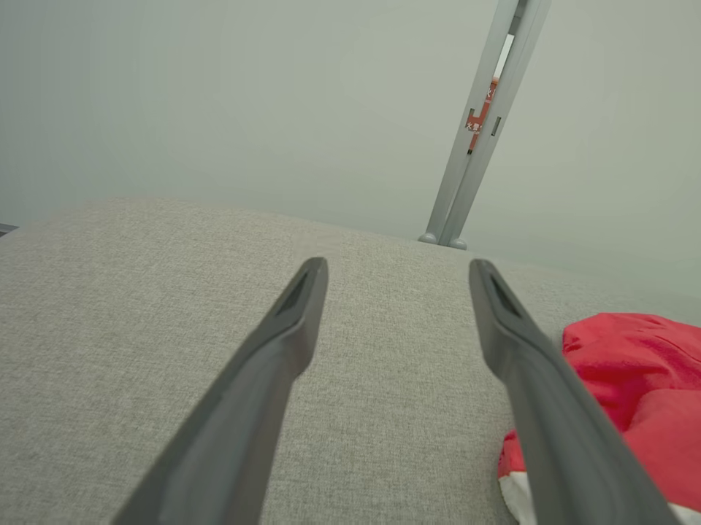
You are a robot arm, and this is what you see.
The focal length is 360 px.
[INFO] the spot at column 602, row 332 observed depth: 26.1 cm.
[INFO] depth of the spot at column 231, row 144: 67.5 cm.
[INFO] the spot at column 7, row 205 z-depth: 77.4 cm.
[INFO] more remote of the spot at column 655, row 211 and the spot at column 677, row 74: The spot at column 655, row 211.
[INFO] direct distance the spot at column 7, row 205–the spot at column 677, row 74: 132.6 cm.
